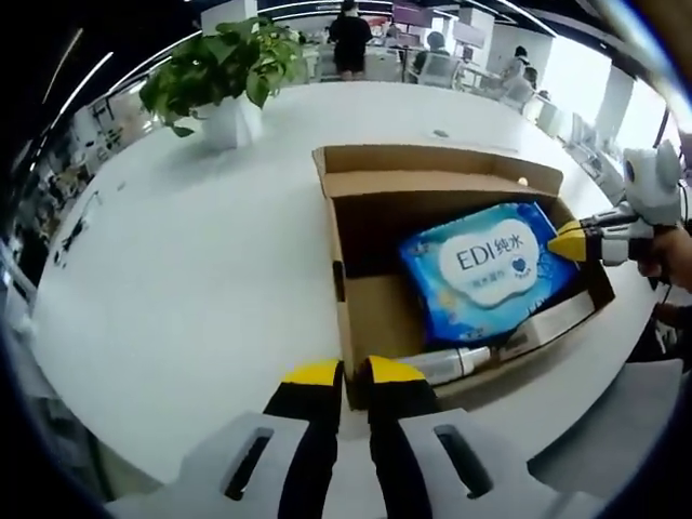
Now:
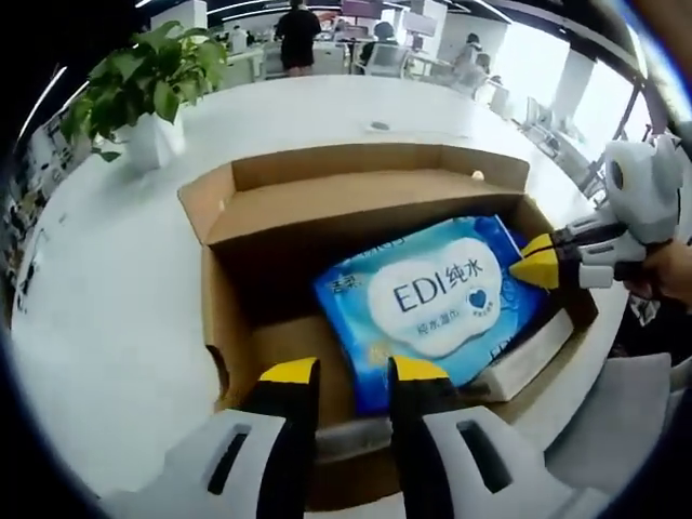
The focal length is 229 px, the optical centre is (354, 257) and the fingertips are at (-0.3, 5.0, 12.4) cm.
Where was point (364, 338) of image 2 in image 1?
[435, 286]
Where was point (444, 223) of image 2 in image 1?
[494, 207]
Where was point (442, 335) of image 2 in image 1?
[491, 290]
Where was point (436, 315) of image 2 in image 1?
[487, 274]
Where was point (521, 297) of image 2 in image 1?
[555, 269]
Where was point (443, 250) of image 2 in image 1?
[493, 227]
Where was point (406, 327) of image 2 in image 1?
[464, 281]
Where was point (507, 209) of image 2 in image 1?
[545, 204]
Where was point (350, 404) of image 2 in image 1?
[421, 339]
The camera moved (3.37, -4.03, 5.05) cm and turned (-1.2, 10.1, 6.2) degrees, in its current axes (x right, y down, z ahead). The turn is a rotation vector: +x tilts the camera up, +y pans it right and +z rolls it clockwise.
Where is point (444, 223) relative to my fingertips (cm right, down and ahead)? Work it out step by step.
Same point in image 1: (494, 207)
Lens distortion: too large to triangulate
Estimated depth: about 17.3 cm
Right of the camera: about 7.3 cm
Down from the camera: about -2.8 cm
From the fingertips = (right, down, depth) - fingertips = (7.3, -2.8, 17.3) - (-0.3, 5.0, 12.4) = (7.6, -7.8, 4.9) cm
If I closed now, would that point be between the fingertips? no
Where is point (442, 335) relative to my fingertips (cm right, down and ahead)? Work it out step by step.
Same point in image 1: (491, 290)
Lens distortion: too large to triangulate
Estimated depth: about 13.6 cm
Right of the camera: about 5.8 cm
Down from the camera: about 5.1 cm
From the fingertips = (right, down, depth) - fingertips = (5.8, 5.1, 13.6) - (-0.3, 5.0, 12.4) = (6.1, 0.1, 1.2) cm
If I closed now, would that point be between the fingertips? no
